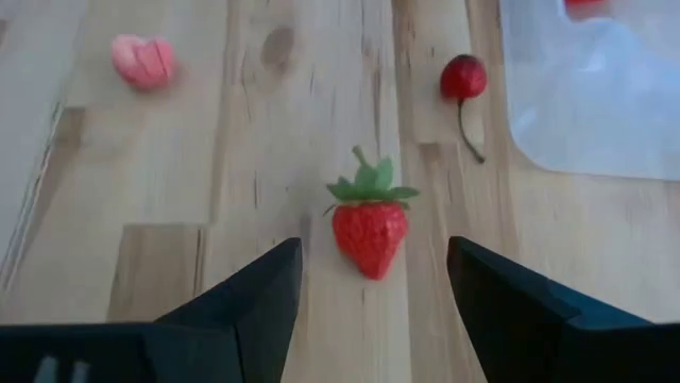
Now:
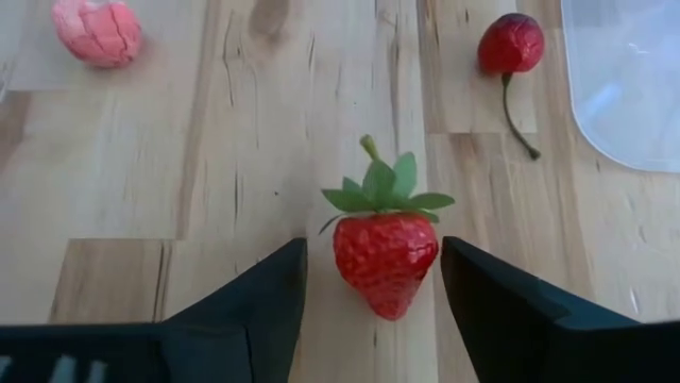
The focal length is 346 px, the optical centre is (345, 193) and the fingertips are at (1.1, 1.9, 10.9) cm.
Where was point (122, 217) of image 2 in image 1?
[165, 207]
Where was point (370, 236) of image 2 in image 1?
[359, 218]
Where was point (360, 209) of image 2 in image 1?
[352, 198]
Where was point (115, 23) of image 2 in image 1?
[159, 56]
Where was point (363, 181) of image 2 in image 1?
[354, 179]
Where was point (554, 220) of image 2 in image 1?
[494, 208]
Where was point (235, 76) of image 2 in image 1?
[251, 96]
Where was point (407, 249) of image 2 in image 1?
[386, 227]
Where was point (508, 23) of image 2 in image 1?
[461, 63]
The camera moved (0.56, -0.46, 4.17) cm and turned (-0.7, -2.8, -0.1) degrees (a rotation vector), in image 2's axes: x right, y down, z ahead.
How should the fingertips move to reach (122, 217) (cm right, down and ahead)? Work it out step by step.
In image 1: (165, 207)
Lens distortion: small
With the camera's turn undone = (165, 207) rotated by (0.7, 2.8, 0.1) degrees = (186, 202)
Shift in x = 186 − 122 = 64 px
Pixels from centre = 186 − 345 = -159 px
Depth = (focal length × move right − pixels from centre × move ahead) / shift = (346 × 0.56 − (-159) × 4.17) / 64 = (193.76 − (-663.03)) / 64 = 856.79 / 64 = 13.4 cm
Right of the camera = (x − centre x) × depth / focal length = (122 − 345) × 13.4 / 346 = -8.6 cm
Down from the camera = (y − centre y) × depth / focal length = (217 − 193) × 13.4 / 346 = 0.9 cm
From the fingertips = (right, down, depth) − fingertips = (-8.6, 0.9, 13.4) − (1.1, 1.9, 10.9) = (-9.7, -1.0, 2.5) cm
Between the fingers? no
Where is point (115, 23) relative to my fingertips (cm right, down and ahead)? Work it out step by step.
In image 1: (159, 56)
Lens distortion: small
With the camera's turn undone = (159, 56) rotated by (0.7, 2.8, 0.1) degrees = (180, 54)
Shift in x = 180 − 115 = 65 px
Pixels from centre = 180 − 345 = -165 px
Depth = (focal length × move right − pixels from centre × move ahead) / shift = (346 × 0.56 − (-165) × 4.17) / 65 = (193.76 − (-688.05)) / 65 = 881.81 / 65 = 13.6 cm
Right of the camera ≈ -9.2 cm
Down from the camera ≈ -6.7 cm
From the fingertips = (right, down, depth) − fingertips = (-9.2, -6.7, 13.6) − (1.1, 1.9, 10.9) = (-10.3, -8.6, 2.7) cm
Between the fingers? no
